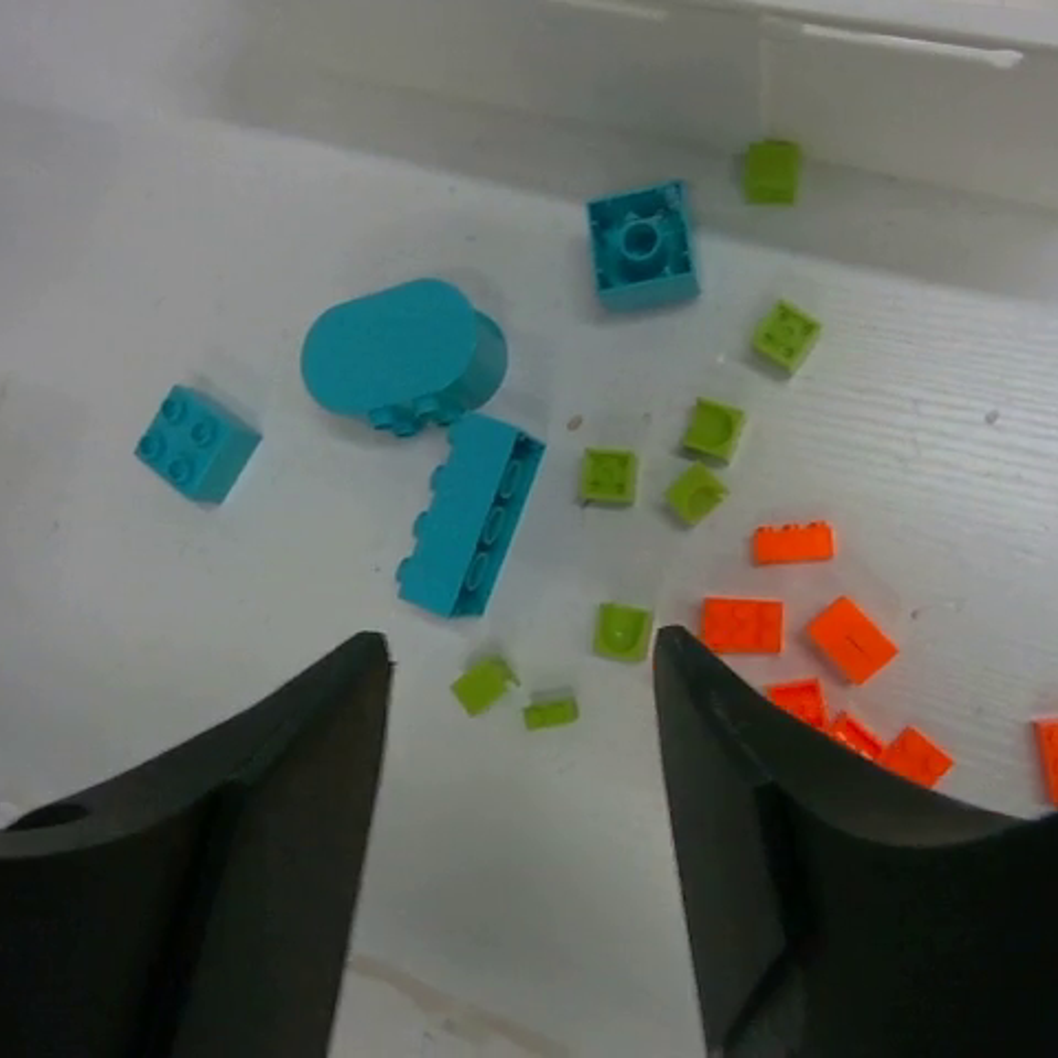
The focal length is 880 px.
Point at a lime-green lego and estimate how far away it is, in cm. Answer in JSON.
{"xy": [774, 159], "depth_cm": 26.7}
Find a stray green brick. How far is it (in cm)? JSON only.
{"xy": [783, 340], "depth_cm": 26.7}
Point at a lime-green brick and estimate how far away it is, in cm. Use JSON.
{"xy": [715, 424], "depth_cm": 27.5}
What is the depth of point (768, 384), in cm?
27.9
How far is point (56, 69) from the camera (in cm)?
36.5
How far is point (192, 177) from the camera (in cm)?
34.2
